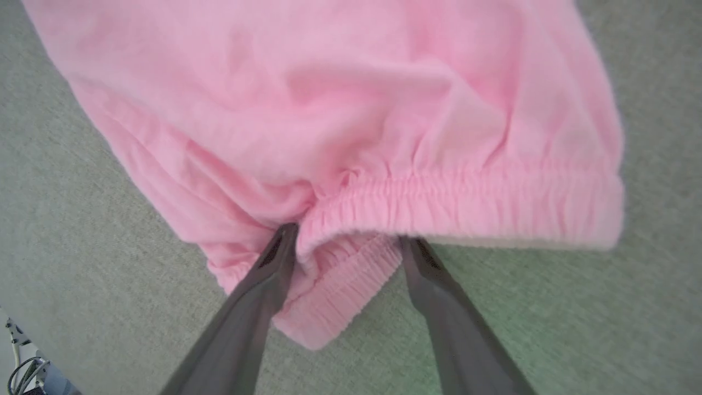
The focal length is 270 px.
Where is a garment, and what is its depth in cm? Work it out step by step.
Position in the image: (376, 119)
Endpoints: (129, 174), (617, 174)
Apparent size = 617 − 129 = 488 px
True size ≈ 16.7 cm
Distance = focal length × true size / apparent size = 270 × 16.7 / 488 = 9.2 cm
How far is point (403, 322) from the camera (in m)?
0.096
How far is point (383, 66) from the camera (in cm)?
8.3
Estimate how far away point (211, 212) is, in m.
0.099
